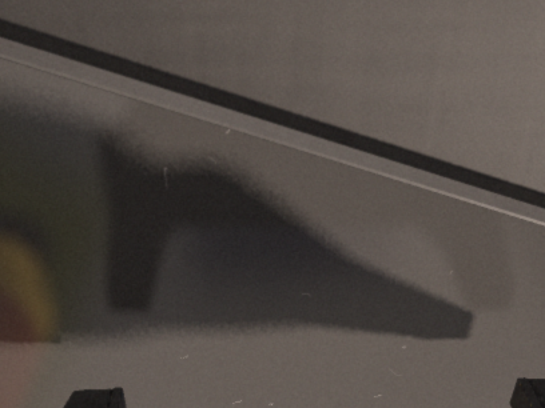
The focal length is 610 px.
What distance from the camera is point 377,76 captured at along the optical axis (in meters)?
0.089

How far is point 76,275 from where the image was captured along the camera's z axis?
0.312ft

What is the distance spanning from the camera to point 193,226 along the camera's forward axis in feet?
0.298

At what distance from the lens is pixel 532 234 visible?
0.093m

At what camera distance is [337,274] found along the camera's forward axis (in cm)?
9.6

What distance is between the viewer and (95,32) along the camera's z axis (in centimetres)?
8.4

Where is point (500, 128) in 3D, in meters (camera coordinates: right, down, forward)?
(0.034, -0.011, 0.093)

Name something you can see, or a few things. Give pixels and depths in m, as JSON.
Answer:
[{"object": "phone", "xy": [279, 280], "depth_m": 0.097}]

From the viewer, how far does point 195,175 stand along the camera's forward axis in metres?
0.087

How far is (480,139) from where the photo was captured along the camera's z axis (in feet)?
0.309

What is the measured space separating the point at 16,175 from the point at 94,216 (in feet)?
0.040

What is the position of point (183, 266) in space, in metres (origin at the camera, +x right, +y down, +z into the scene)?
(-0.014, 0.010, 0.095)
